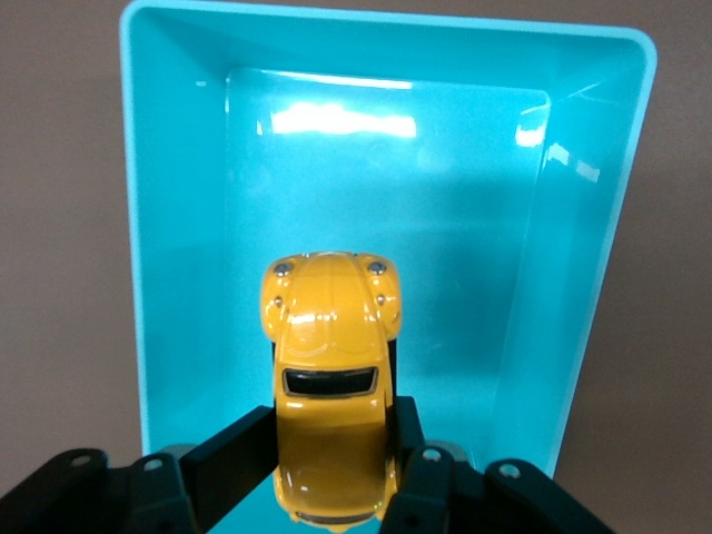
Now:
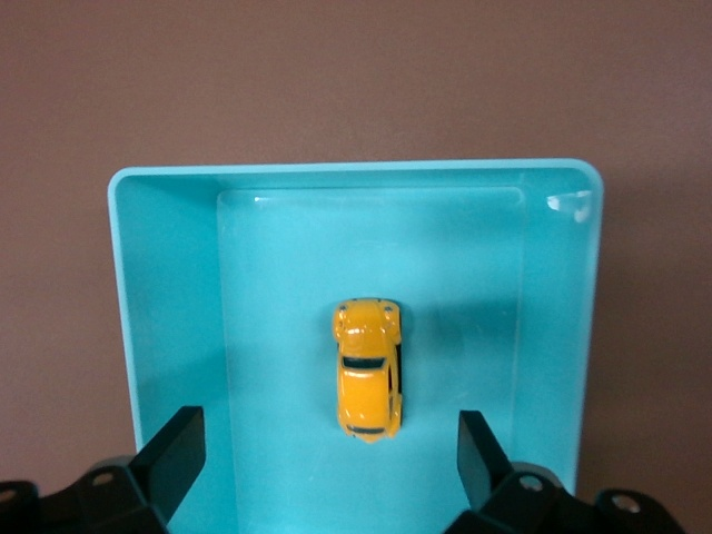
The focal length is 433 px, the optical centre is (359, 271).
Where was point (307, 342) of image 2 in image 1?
[310, 238]
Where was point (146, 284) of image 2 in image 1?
[153, 143]
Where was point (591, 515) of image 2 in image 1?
on the gripper
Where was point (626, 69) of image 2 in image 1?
out of view
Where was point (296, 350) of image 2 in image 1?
[297, 246]
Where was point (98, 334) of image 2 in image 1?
[85, 216]
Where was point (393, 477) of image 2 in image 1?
hidden
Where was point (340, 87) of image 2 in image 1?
out of view
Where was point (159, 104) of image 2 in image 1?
out of view
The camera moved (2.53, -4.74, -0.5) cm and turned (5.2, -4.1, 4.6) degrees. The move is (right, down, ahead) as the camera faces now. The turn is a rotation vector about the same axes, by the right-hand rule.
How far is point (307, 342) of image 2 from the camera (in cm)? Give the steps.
Match in image 1: (310, 238)
Lens distortion: small
With the camera's turn undone = (310, 238) rotated by (-5.2, 4.1, -4.6) degrees = (340, 280)
Disparity in y = 280 − 342 = -62 px
Pixels from centre = 280 − 271 = 9 px
Depth = (focal length × move down − pixels from centre × move ahead) ÷ disparity = (433 × (-4.74) − 9 × (-0.5)) ÷ (-62) = (-2052.42 − (-4.5)) ÷ (-62) = -2047.92 ÷ (-62) = 33.0 cm
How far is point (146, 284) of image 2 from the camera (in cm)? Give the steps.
Match in image 1: (153, 143)
Lens distortion: small
With the camera's turn undone = (153, 143) rotated by (-5.2, 4.1, -4.6) degrees = (186, 203)
Disparity in y = 203 − 284 = -81 px
Pixels from centre = 203 − 271 = -68 px
Depth = (focal length × move down − pixels from centre × move ahead) ÷ disparity = (433 × (-4.74) − (-68) × (-0.5)) ÷ (-81) = (-2052.42 − 34) ÷ (-81) = -2086.42 ÷ (-81) = 25.8 cm
